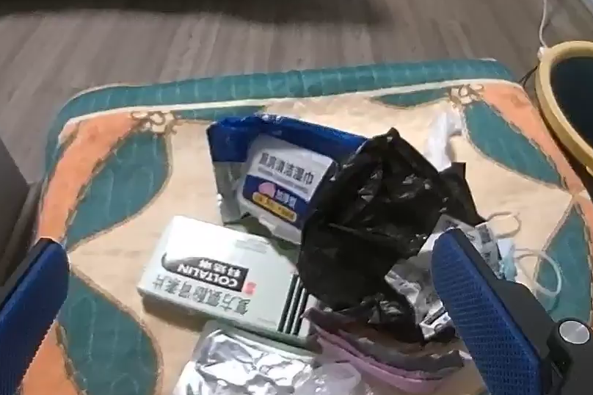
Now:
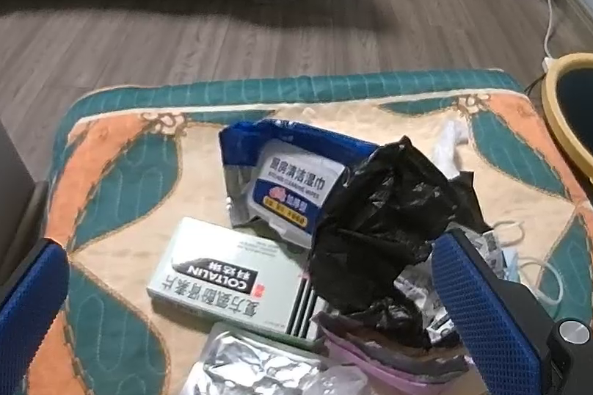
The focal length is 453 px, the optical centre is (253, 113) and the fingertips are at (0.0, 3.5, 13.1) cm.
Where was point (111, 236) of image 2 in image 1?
[102, 235]
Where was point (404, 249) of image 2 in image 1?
[395, 244]
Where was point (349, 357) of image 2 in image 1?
[342, 354]
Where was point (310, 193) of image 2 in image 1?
[299, 188]
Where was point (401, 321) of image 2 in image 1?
[393, 316]
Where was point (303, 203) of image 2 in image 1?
[292, 198]
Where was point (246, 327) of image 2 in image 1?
[239, 325]
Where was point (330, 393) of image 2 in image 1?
[322, 391]
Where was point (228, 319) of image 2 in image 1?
[220, 317]
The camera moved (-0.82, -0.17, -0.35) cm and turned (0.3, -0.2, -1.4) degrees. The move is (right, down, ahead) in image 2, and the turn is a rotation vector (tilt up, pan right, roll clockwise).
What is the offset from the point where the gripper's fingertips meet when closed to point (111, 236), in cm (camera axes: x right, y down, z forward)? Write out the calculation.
Same point in image 1: (102, 235)
Lens distortion: too large to triangulate
Depth by eye ≈ 35.8 cm
Right of the camera ≈ -11.9 cm
Down from the camera ≈ 10.3 cm
From the fingertips = (right, down, depth) − fingertips = (-11.9, 10.3, 35.8) − (0.0, 3.5, 13.1) = (-11.9, 6.8, 22.7) cm
Would the fingertips close on that exact spot? no
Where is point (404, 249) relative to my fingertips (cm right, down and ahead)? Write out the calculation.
Same point in image 1: (395, 244)
Lens distortion: too large to triangulate
Depth by eye ≈ 24.7 cm
Right of the camera ≈ 8.9 cm
Down from the camera ≈ 8.0 cm
From the fingertips = (right, down, depth) − fingertips = (8.9, 8.0, 24.7) − (0.0, 3.5, 13.1) = (8.9, 4.5, 11.6) cm
Would the fingertips close on that exact spot? no
